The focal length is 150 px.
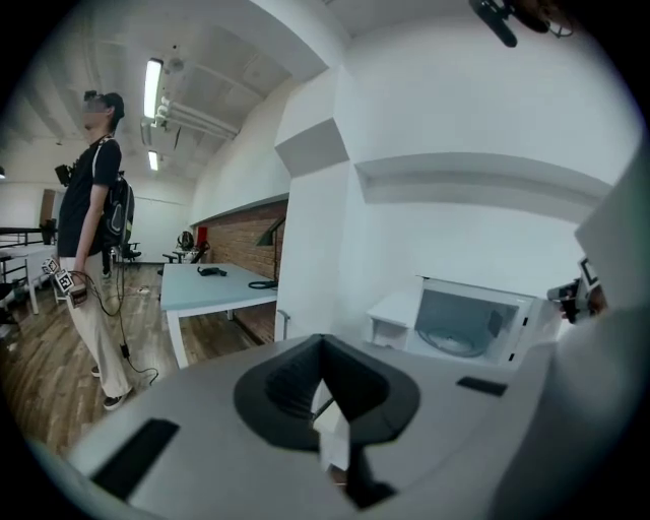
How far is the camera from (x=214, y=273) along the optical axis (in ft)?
3.618

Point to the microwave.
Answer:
[472, 320]

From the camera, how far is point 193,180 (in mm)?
3454

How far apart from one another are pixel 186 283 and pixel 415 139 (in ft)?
4.655

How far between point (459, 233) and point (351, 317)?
0.653 metres

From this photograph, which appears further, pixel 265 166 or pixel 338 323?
pixel 265 166

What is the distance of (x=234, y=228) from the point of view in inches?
70.19

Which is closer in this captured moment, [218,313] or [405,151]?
[405,151]

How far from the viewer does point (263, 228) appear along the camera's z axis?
1352mm

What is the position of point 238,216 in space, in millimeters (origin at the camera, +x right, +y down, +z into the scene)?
(-1080, -541, 1727)

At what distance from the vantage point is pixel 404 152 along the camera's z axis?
0.504 m

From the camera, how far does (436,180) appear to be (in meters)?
0.568

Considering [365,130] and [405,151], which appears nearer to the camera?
[405,151]

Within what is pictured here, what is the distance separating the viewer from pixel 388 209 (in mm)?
706

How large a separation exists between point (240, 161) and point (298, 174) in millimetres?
1315

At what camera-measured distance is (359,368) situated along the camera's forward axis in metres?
0.068

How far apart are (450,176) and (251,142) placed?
192.1cm

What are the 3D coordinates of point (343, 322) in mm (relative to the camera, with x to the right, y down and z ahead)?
(94, 311, 727)
